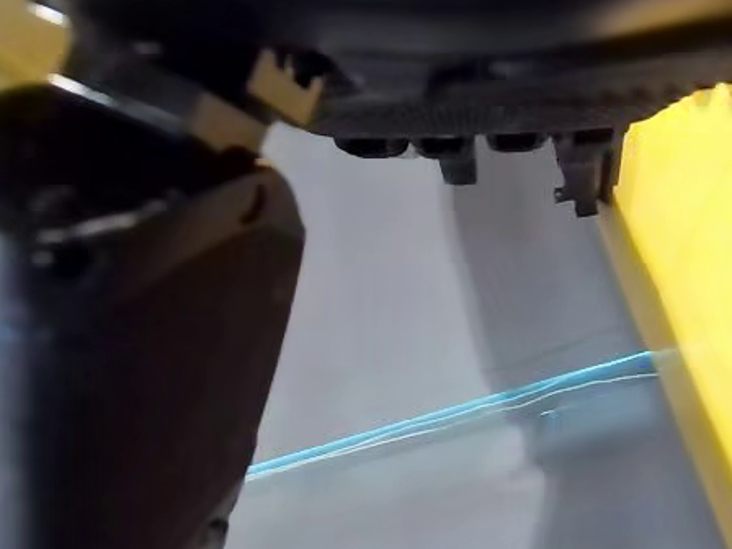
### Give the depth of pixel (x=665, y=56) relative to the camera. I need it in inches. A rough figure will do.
2 inches

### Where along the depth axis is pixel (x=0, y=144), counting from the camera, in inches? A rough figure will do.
2 inches

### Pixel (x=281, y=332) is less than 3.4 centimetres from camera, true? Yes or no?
no

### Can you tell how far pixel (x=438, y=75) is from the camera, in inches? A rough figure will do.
2 inches

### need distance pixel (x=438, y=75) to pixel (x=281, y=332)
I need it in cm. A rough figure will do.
4 centimetres

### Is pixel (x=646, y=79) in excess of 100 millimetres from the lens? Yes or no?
no

